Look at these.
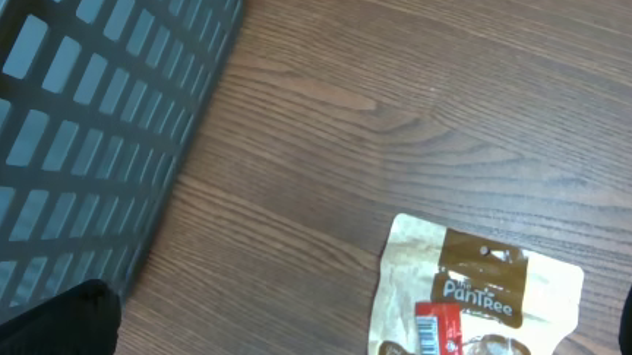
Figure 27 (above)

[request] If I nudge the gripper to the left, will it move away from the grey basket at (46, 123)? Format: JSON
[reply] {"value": false}
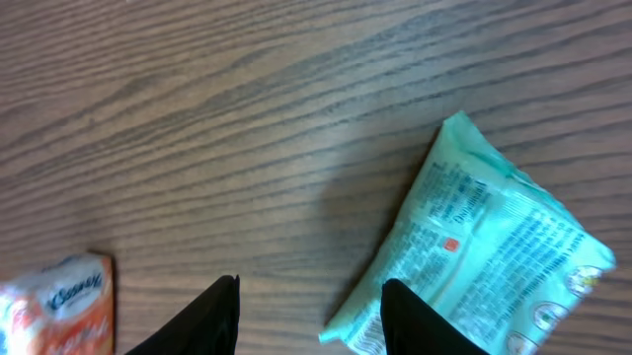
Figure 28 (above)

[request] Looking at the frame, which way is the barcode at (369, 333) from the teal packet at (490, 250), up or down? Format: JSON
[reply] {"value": "down"}
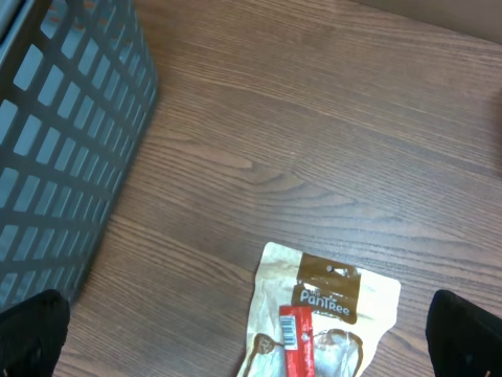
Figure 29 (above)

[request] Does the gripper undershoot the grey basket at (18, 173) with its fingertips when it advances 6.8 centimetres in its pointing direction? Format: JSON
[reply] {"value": true}
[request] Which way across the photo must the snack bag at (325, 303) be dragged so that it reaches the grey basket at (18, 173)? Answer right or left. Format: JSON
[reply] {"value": "left"}
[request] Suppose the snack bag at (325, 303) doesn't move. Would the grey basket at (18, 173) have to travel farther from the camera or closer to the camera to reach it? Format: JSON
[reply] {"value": "farther"}
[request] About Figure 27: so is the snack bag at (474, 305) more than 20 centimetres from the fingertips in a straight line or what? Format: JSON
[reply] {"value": true}
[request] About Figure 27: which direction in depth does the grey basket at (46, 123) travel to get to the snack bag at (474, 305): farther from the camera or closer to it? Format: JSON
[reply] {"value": "farther"}
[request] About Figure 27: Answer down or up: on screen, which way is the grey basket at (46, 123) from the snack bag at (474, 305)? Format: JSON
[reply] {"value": "up"}
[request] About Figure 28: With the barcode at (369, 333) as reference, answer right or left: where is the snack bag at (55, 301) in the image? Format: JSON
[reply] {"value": "left"}
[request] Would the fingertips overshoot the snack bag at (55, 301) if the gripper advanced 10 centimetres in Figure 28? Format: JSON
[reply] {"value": true}
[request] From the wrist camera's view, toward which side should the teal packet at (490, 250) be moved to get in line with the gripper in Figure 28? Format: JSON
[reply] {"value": "left"}
